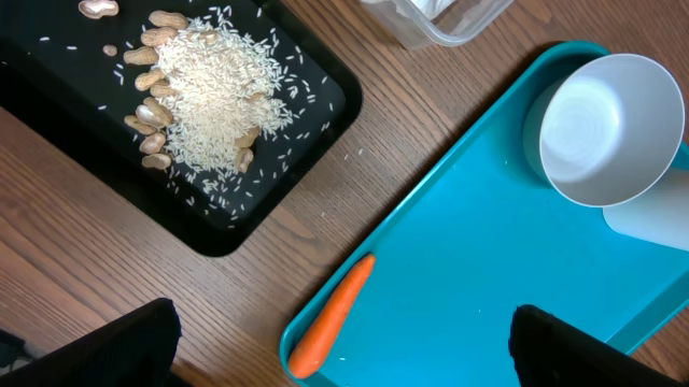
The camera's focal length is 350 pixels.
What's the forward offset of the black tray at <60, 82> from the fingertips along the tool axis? Roughly 21.6 cm.
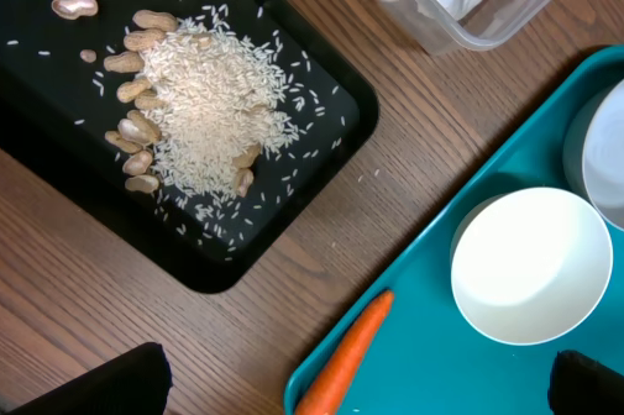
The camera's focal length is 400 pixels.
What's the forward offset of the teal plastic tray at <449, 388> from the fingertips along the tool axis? Roughly 18.7 cm.
